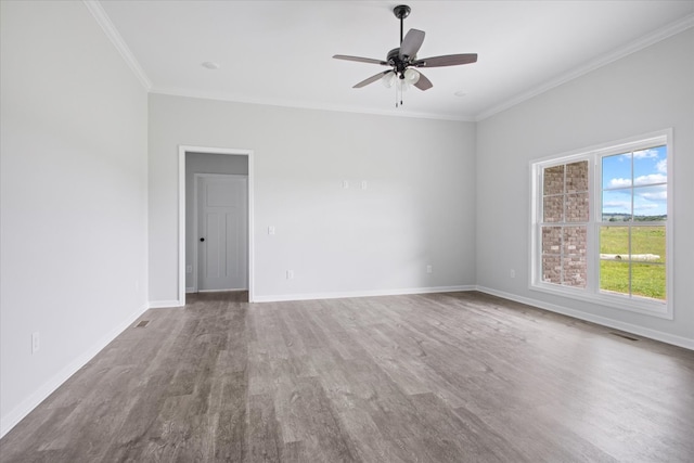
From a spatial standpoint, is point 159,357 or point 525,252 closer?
point 159,357

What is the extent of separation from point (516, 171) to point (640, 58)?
6.25 feet

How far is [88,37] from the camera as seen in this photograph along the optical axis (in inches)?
113

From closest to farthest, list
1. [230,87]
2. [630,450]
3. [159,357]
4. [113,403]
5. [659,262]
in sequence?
[630,450]
[113,403]
[159,357]
[659,262]
[230,87]

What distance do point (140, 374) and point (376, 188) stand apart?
4048 mm

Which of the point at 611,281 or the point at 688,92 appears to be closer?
the point at 688,92

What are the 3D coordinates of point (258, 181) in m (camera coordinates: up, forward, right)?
(0.72, 5.07, -1.28)

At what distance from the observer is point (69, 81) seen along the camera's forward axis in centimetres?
255

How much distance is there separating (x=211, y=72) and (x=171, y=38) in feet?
2.51

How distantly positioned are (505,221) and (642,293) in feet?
6.66

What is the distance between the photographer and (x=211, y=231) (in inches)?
246

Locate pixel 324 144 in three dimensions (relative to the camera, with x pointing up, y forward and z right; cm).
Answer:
(133, 538, -34)

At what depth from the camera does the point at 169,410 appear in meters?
2.05

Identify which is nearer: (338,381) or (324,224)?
(338,381)

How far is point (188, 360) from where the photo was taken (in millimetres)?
2844

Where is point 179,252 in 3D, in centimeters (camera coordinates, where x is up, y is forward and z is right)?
(-28, 476, -228)

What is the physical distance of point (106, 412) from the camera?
2.03 meters

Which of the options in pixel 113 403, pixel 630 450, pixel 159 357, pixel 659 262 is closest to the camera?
pixel 630 450

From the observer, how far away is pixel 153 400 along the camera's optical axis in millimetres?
2172

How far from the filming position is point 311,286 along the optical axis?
17.4 feet

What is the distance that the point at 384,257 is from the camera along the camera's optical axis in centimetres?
564

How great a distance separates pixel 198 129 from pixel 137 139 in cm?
87

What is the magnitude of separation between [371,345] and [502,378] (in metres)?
1.14
